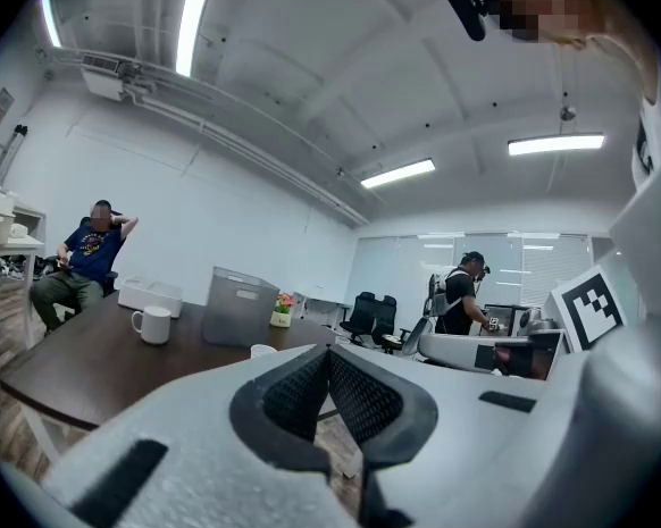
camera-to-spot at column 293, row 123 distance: 2.55 m
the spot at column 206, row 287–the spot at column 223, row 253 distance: 0.62 m
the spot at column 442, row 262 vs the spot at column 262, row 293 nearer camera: The spot at column 262, row 293
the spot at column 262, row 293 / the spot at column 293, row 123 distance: 3.38 m
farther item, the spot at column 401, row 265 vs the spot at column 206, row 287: The spot at column 401, row 265
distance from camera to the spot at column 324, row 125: 2.59 m
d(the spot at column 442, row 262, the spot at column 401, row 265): 0.75 m
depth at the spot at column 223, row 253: 2.50 m
